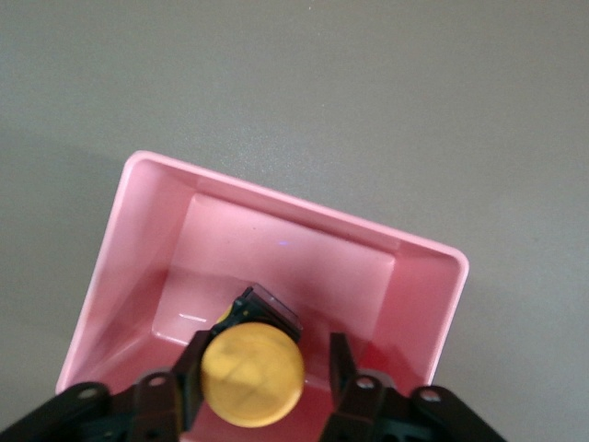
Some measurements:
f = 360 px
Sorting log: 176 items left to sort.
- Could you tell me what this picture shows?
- A black gripper is reaching over a pink plastic bin on a plain grey surface, with a round yellow item and a black piece between its fingers.
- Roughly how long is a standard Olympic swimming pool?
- 50 metres
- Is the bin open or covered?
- The bin is open at the top.
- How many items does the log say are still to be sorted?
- 176 items
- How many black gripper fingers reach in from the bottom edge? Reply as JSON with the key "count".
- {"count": 2}
- How far apart are point 202,386 and the yellow button at 253,370 in real space, point to point? Round it. Spell it out.
- Two centimetres.
- Which is further off, point 363,265 or point 79,426?
- Point 363,265.
